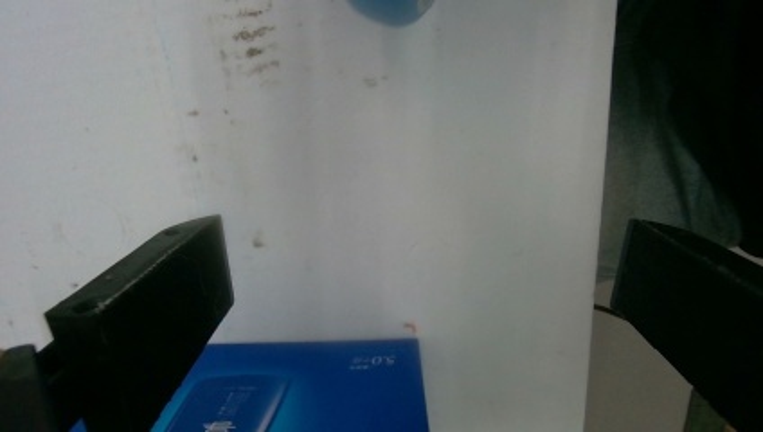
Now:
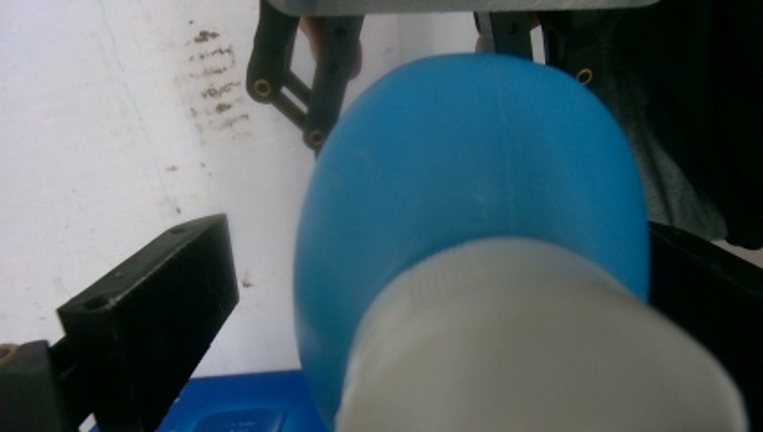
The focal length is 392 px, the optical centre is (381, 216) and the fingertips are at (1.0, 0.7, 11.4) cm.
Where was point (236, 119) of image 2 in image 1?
[266, 66]
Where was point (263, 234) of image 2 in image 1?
[281, 190]
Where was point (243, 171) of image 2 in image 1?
[268, 121]
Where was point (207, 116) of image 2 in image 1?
[237, 60]
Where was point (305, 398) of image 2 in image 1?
[313, 368]
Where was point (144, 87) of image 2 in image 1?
[175, 24]
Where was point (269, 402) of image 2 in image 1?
[272, 369]
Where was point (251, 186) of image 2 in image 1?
[273, 137]
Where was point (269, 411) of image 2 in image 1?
[272, 378]
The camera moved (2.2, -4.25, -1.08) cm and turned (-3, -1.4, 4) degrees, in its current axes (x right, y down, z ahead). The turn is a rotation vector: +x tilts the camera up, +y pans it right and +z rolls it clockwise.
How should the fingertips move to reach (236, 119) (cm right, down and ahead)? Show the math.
Match in image 1: (266, 66)
Lens distortion: small
Without the rotation = (266, 66) rotated by (3, 1.4, -4) degrees = (263, 51)
Disparity in y = 51 − 119 = -68 px
Pixels from centre = 51 − 216 = -165 px
Depth = (focal length × move down − pixels from centre × move ahead) / disparity = (392 × (-4.25) − (-165) × (-1.08)) / (-68) = (-1666 − 178.2) / (-68) = -1844.2 / (-68) = 27.1 cm
Right of the camera = (x − centre x) × depth / focal length = (236 − 381) × 27.1 / 392 = -10.0 cm
Down from the camera = (y − centre y) × depth / focal length = (119 − 216) × 27.1 / 392 = -6.7 cm
From the fingertips = (right, down, depth) − fingertips = (-10.0, -6.7, 27.1) − (1.0, 0.7, 11.4) = (-11.0, -7.4, 15.7) cm
Would closing now pinch that exact spot? no
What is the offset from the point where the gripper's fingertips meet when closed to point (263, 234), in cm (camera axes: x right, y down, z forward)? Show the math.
Match in image 1: (281, 190)
Lens distortion: small
Without the rotation = (281, 190) rotated by (3, 1.4, -4) degrees = (288, 176)
Disparity in y = 176 − 234 = -58 px
Pixels from centre = 176 − 216 = -40 px
Depth = (focal length × move down − pixels from centre × move ahead) / disparity = (392 × (-4.25) − (-40) × (-1.08)) / (-58) = (-1666 − 43.2) / (-58) = -1709.2 / (-58) = 29.5 cm
Right of the camera = (x − centre x) × depth / focal length = (263 − 381) × 29.5 / 392 = -8.9 cm
Down from the camera = (y − centre y) × depth / focal length = (234 − 216) × 29.5 / 392 = 1.4 cm
From the fingertips = (right, down, depth) − fingertips = (-8.9, 1.4, 29.5) − (1.0, 0.7, 11.4) = (-9.9, 0.7, 18.1) cm
Would closing now pinch that exact spot? no
